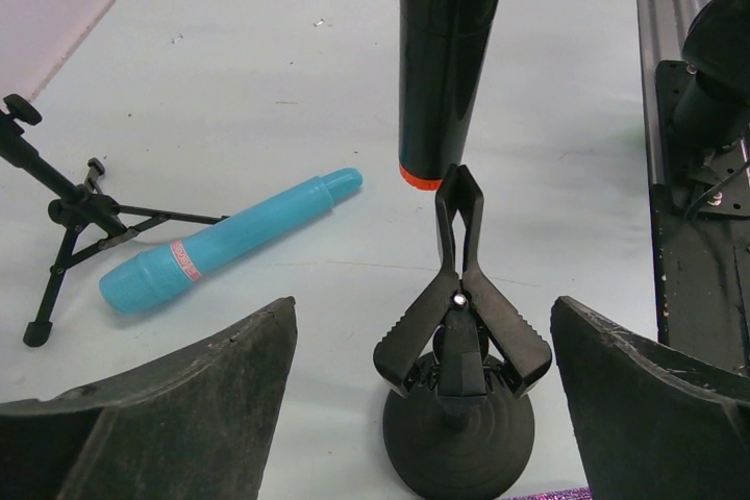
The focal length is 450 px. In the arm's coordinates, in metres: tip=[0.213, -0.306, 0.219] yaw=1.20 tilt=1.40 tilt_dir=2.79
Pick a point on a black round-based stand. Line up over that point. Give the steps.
Black round-based stand: pixel (456, 439)
Where the gripper would land: (423, 307)
Error right in the picture ≈ 0.005 m
Error up in the picture ≈ -0.016 m
Picture right, in the arm's axes = (cos(yaw), sin(yaw)) = (cos(1.20), sin(1.20)) = (0.362, 0.932)
Picture up, in the arm's axes = (-sin(yaw), cos(yaw)) = (-0.932, 0.362)
Move = error right * picture right + error up * picture up = 0.005 * (0.362, 0.932) + (-0.016) * (-0.932, 0.362) = (0.017, -0.001) m
Goal = tip + move = (0.213, -0.306) + (0.017, -0.001) = (0.230, -0.307) m
Distance to move = sqrt(0.017^2 + (-0.001)^2) = 0.017 m
Lined up before moving (within 0.02 m)? 0.017 < 0.02, so yes
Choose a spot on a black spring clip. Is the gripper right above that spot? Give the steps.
Black spring clip: pixel (493, 319)
Where the gripper would land: (423, 307)
Error right in the picture ≈ 0.022 m
Error up in the picture ≈ -0.009 m
Picture right, in the arm's axes = (cos(yaw), sin(yaw)) = (cos(1.20), sin(1.20)) = (0.362, 0.932)
Picture up, in the arm's axes = (-sin(yaw), cos(yaw)) = (-0.932, 0.362)
Move = error right * picture right + error up * picture up = 0.022 * (0.362, 0.932) + (-0.009) * (-0.932, 0.362) = (0.016, 0.017) m
Goal = tip + move = (0.213, -0.306) + (0.016, 0.017) = (0.229, -0.289) m
Distance to move = sqrt(0.016^2 + 0.017^2) = 0.023 m
Lined up (within 0.02 m)? 0.023 >= 0.02, so no
